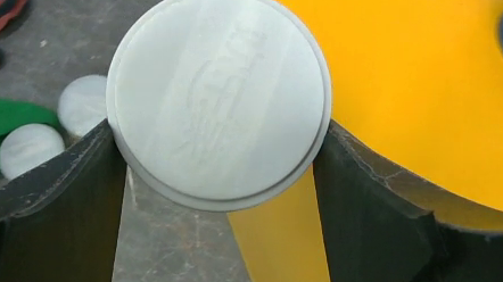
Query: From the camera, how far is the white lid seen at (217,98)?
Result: About 12.4 centimetres
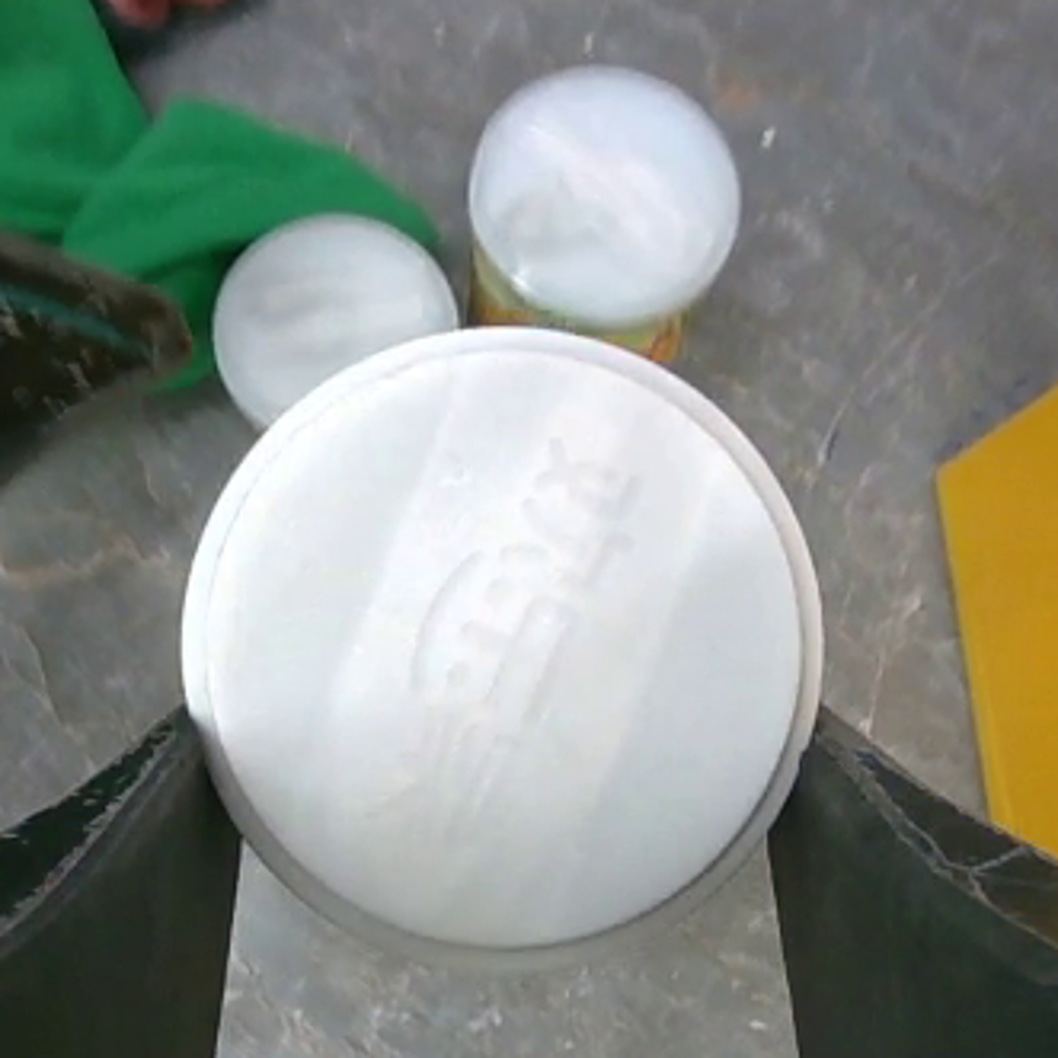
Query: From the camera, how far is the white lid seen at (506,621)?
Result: About 12.4 centimetres
